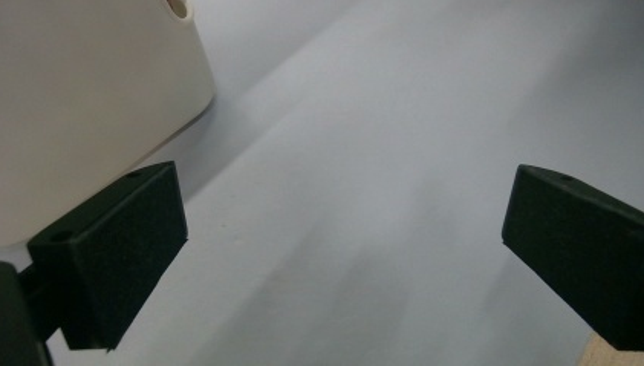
> Looking from the camera, how much further away is the point at (x=317, y=213) than the point at (x=37, y=32) in inches? Roughly is fine. Reply in plain English.
It's 2 in deeper.
> Looking from the camera, how much further away is the point at (x=314, y=130) than the point at (x=481, y=317) in inches? Roughly is fine. Reply in plain English.
It's 2 in deeper.
> Tell me if the point at (x=248, y=112) is beyond 10 in from the camera. Reply YES or NO.
NO
> What's the distance from my viewpoint to the point at (x=406, y=156) in inches? Roughly is fine. Reply in plain English.
It's 6 in away.
> What's the range from the camera to the point at (x=403, y=219) in inches? Roughly is fine. Reply in plain English.
Roughly 6 in from the viewpoint.
